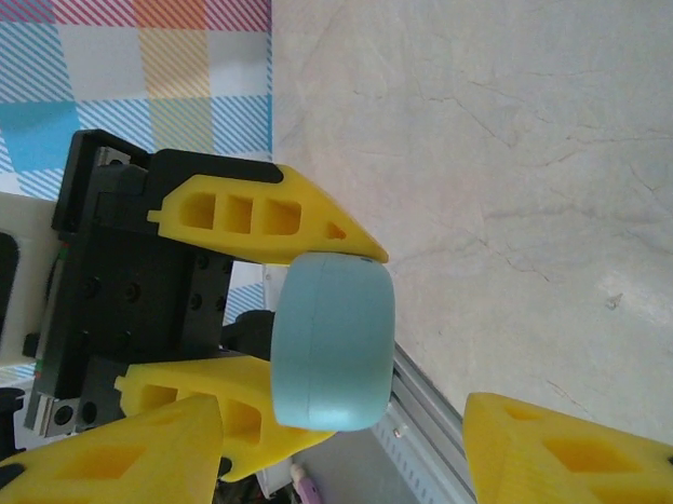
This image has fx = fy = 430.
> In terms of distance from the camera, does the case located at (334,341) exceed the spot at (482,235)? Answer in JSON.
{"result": false}
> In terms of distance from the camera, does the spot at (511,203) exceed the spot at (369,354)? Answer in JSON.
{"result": true}
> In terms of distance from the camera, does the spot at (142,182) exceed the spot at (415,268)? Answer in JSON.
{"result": false}
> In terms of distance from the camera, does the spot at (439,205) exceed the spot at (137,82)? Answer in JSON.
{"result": false}
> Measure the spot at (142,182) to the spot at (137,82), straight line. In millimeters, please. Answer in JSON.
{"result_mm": 527}
